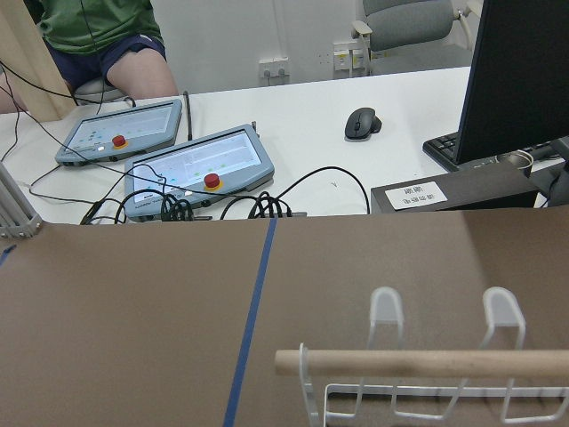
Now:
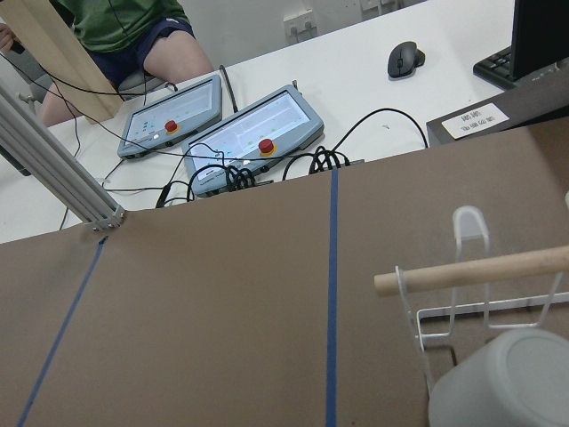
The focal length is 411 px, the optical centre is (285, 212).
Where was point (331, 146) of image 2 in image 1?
[275, 193]
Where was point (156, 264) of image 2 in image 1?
[61, 287]
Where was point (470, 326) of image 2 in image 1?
[377, 409]
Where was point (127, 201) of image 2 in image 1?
[51, 210]
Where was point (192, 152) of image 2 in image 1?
[134, 172]
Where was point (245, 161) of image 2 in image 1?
[188, 192]
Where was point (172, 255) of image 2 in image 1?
[82, 280]
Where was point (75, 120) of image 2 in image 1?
[18, 114]
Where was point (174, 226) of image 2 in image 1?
[93, 248]
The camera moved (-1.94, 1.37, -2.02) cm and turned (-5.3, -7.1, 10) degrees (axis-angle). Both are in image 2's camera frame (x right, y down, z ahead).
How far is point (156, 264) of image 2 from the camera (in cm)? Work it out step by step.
Same point in image 1: (61, 287)
Lens distortion: small
Corrected for the turn = (61, 287) rotated by (5.3, 7.1, -10) degrees = (138, 276)
Disparity in x = 138 - 156 = -18 px
Pixels from centre = 138 - 285 = -147 px
Depth = (focal length × move right - pixels from centre × move ahead) / disparity = (411 × (-1.94) - (-147) × (-2.02)) / (-18) = (-797.34 - 296.94) / (-18) = -1094.28 / (-18) = 60.8 cm
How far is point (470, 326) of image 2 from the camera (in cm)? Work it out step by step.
Same point in image 1: (377, 409)
Lens distortion: small
Corrected for the turn = (377, 409) rotated by (5.3, 7.1, -10) degrees = (458, 348)
Disparity in y = 348 - 326 = 22 px
Pixels from centre = 348 - 212 = 136 px
Depth = (focal length × move down - pixels from centre × move ahead) / disparity = (411 × 1.37 - 136 × (-2.02)) / 22 = (563.07 - (-274.72)) / 22 = 837.79 / 22 = 38.1 cm
